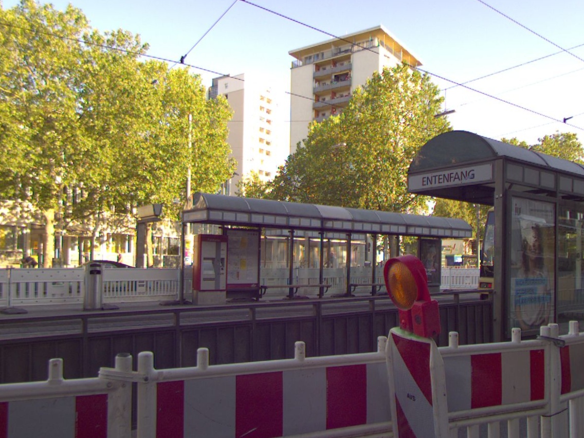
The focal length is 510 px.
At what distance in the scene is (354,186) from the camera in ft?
142

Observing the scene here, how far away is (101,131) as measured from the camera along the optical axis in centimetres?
3314

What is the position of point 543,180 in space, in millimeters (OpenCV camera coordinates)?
(3603, -528, 7254)

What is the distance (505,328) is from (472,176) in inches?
78.4

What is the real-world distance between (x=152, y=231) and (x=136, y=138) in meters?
17.6

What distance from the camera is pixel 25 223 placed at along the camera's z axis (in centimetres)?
4074

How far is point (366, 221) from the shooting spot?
17040 millimetres

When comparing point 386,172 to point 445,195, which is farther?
point 386,172

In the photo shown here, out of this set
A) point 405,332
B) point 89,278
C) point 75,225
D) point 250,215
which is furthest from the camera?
point 75,225

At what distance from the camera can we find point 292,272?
1754cm

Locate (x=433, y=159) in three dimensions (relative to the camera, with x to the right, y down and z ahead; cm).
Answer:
(208, -84, 747)

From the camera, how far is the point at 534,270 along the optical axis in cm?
703

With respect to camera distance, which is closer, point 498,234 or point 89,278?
point 498,234

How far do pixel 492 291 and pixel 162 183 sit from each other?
29.2 metres

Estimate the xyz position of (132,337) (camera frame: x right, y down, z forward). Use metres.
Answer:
(-2.85, 2.05, 9.00)

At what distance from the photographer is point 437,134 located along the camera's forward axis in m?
7.42

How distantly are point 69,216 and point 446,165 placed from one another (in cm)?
3392

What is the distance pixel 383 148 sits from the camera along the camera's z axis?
4371 cm

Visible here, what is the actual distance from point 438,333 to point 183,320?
7228 mm

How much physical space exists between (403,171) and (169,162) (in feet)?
89.4

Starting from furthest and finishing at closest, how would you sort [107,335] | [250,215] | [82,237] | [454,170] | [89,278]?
[82,237], [250,215], [89,278], [107,335], [454,170]

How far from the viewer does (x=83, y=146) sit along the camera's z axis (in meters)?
32.8

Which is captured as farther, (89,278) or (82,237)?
(82,237)
